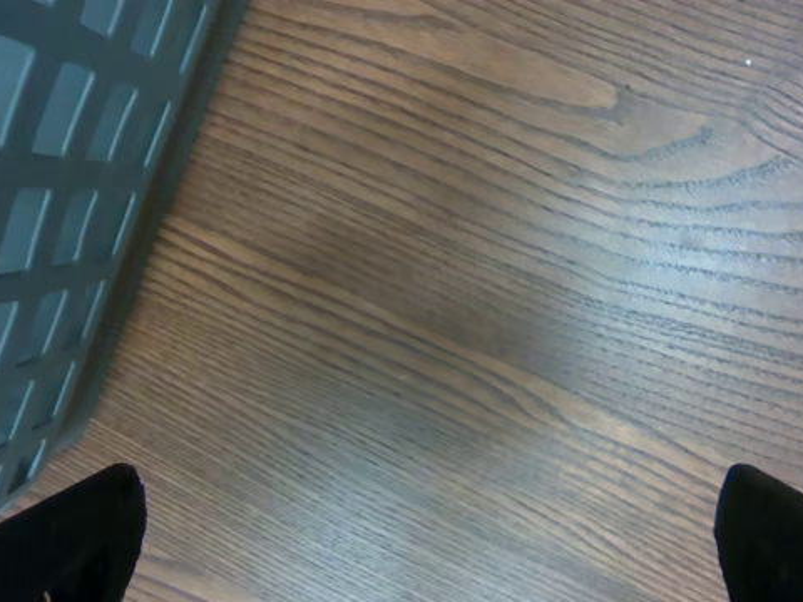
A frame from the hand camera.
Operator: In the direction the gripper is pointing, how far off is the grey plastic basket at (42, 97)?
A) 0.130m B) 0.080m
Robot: B) 0.080m
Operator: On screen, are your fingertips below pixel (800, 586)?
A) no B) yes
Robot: A) no
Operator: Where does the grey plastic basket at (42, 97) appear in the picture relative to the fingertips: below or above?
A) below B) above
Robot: B) above
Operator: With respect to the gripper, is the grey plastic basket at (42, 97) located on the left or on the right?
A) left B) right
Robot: A) left
